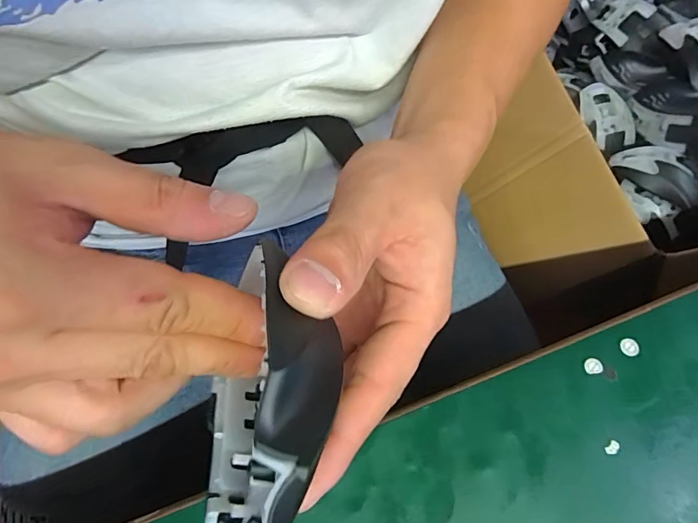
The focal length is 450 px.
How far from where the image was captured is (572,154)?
0.47m

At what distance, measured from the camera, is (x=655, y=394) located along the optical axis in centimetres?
25.6

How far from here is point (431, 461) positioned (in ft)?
0.80

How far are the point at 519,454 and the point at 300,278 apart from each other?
0.18m

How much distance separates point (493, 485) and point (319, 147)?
0.792ft

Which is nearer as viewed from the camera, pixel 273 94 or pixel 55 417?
pixel 55 417

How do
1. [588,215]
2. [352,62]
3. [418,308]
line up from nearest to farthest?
[418,308] → [352,62] → [588,215]

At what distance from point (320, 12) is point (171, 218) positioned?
169 millimetres

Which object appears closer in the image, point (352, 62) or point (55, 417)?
point (55, 417)

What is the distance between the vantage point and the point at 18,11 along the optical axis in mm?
196

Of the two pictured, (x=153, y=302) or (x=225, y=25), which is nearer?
(x=153, y=302)

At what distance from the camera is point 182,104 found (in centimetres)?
26.3

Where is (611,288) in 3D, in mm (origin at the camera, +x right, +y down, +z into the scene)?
(260, 27, 448)

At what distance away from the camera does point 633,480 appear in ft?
0.79

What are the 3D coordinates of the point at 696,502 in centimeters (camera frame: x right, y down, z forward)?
(18.1, 12.5, 23.6)

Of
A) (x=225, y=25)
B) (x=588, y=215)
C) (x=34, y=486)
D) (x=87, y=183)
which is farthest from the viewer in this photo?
(x=588, y=215)

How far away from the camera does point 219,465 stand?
0.509 ft

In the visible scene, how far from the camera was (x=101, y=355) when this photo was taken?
0.15 metres

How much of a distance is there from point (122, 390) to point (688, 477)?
11.21 inches

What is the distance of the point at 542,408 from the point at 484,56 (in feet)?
0.68

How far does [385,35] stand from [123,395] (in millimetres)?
255

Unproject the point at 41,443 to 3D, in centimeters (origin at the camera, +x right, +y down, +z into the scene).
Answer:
(-11.7, 6.9, 16.6)

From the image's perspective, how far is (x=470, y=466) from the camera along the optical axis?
24.2cm
